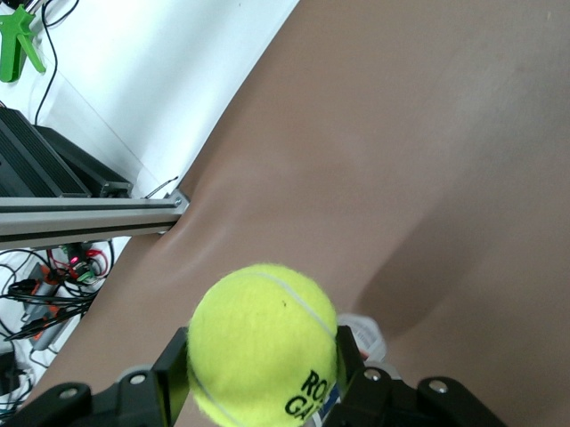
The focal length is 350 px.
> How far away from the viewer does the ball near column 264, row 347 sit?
11.9 centimetres
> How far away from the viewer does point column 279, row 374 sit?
11.8 centimetres
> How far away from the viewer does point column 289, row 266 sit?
48.5 centimetres
